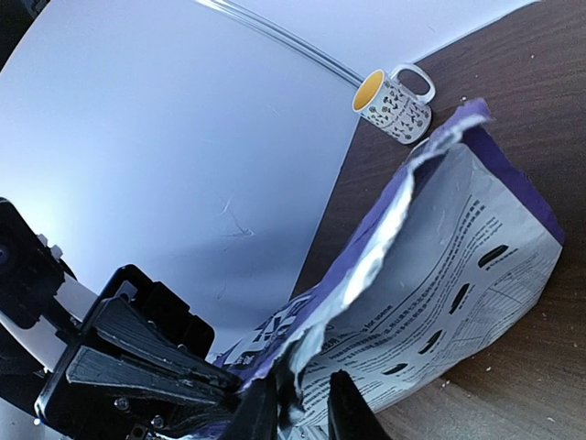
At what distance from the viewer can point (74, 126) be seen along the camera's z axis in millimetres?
563

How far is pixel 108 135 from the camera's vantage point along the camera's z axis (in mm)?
598

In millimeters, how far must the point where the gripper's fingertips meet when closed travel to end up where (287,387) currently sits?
13

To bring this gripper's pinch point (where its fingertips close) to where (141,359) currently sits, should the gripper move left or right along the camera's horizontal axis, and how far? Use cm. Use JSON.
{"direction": "left", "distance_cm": 6.2}

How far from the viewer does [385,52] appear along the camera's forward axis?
0.68m

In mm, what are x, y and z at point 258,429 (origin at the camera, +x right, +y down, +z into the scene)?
(-9, 51, 63)

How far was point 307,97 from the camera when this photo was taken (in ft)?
2.59

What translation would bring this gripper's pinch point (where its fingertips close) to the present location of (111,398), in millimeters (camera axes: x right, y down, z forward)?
(-81, 22, 8)

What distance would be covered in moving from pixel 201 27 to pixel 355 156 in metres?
0.52

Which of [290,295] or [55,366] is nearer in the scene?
[55,366]

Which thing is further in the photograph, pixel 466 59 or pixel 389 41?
pixel 389 41

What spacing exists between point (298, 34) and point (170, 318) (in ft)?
2.62

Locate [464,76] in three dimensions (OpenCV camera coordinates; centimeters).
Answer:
(28.8, -24.4, 44.5)

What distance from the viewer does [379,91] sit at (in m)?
0.45

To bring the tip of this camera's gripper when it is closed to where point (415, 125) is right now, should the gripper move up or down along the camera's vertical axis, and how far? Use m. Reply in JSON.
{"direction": "up", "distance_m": 0.210}

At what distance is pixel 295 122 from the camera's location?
775mm

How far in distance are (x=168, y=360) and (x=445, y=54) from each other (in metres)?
0.67

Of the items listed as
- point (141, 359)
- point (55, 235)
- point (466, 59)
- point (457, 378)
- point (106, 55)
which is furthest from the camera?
point (106, 55)

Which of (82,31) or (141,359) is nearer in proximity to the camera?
(141,359)

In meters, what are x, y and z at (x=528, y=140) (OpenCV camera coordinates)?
(0.278, -0.093, 0.294)

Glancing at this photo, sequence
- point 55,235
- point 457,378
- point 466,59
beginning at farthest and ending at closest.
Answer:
point 55,235 → point 466,59 → point 457,378

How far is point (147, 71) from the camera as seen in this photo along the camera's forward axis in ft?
2.07

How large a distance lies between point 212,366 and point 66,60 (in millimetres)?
824

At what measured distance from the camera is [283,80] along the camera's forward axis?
0.77 m

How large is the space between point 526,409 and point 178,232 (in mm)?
682

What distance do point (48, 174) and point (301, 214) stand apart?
2.047 ft

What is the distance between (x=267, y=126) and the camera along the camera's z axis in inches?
29.36
